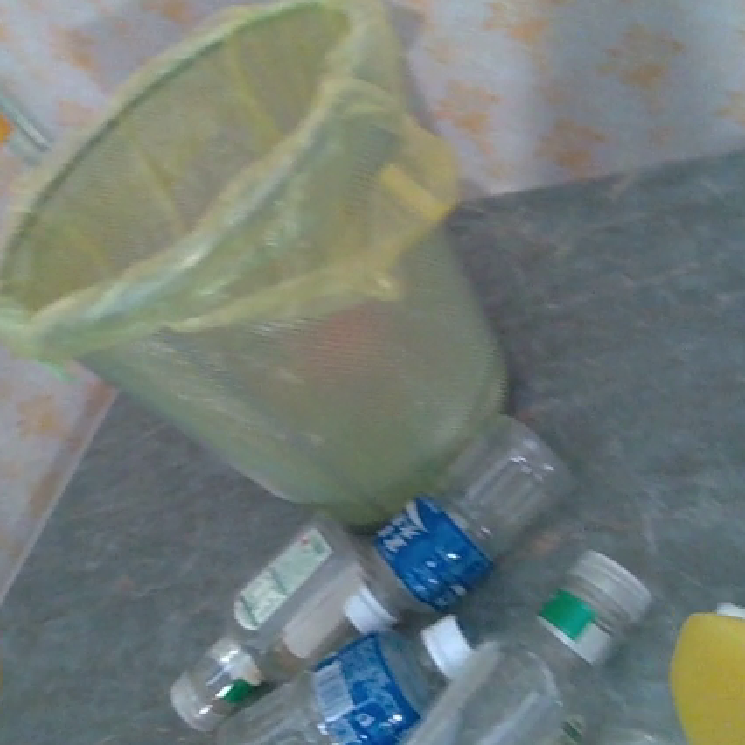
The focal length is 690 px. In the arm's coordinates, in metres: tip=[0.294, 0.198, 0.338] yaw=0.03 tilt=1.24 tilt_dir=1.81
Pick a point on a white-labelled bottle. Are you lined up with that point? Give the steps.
White-labelled bottle: pixel (334, 584)
Going straight down, the gripper lands: below the image
Error right in the image ≈ -0.167 m
Error up in the image ≈ 0.162 m
Image right, in the arm's axes = (cos(yaw), sin(yaw)) = (cos(0.03), sin(0.03)) = (1.000, 0.030)
Image up, in the arm's axes = (-sin(yaw), cos(yaw)) = (-0.030, 1.000)
Move = error right × image right + error up × image up = -0.167 × (1.000, 0.030) + 0.162 × (-0.030, 1.000) = (-0.172, 0.157) m
Goal = tip + move = (0.294, 0.198) + (-0.172, 0.157) = (0.122, 0.355) m
Distance to move = √((-0.172)² + 0.157²) = 0.233 m
Lined up (within 0.02 m)? 0.233 ≥ 0.02, so no
